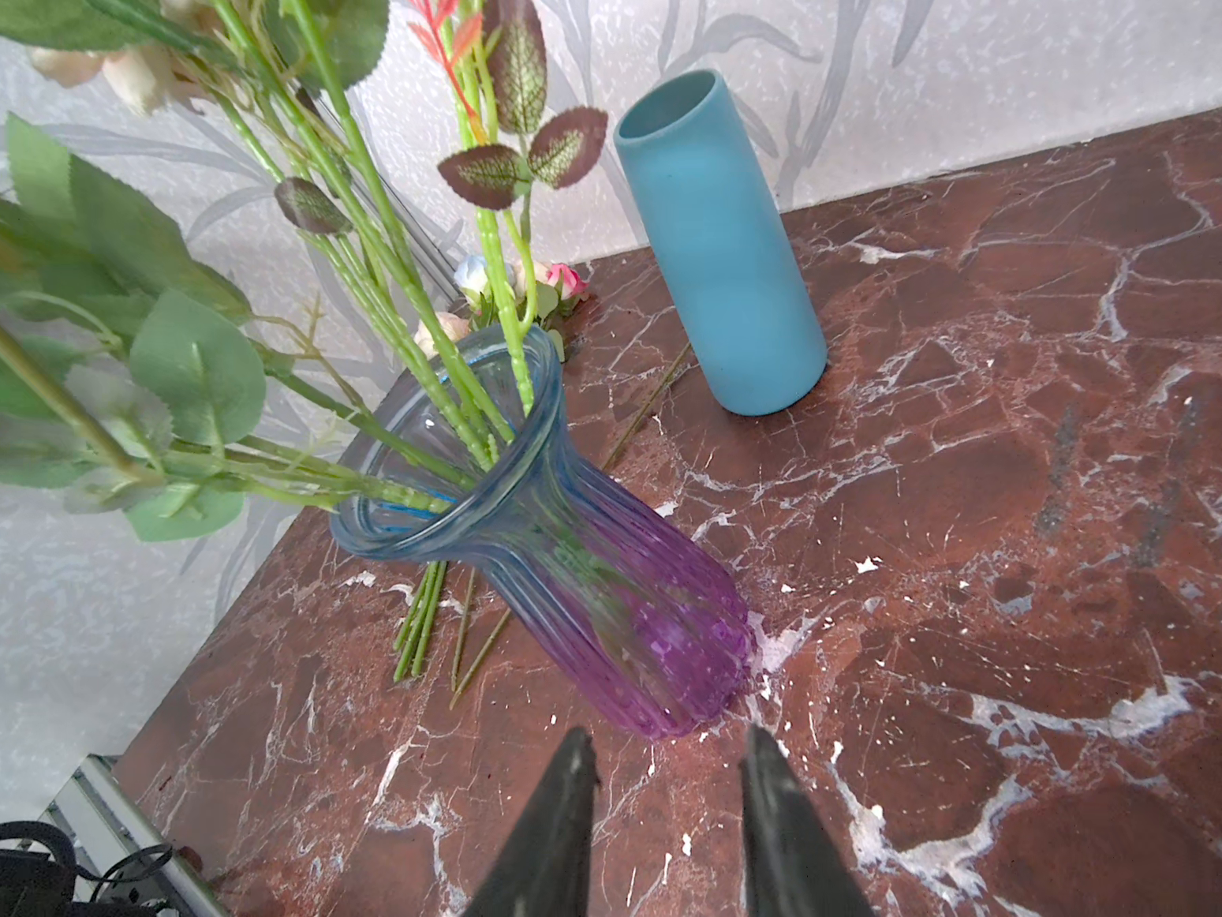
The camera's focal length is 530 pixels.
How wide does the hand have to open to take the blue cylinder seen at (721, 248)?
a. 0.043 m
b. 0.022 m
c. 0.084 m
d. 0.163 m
c.

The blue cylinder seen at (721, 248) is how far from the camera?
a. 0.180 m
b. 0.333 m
b.

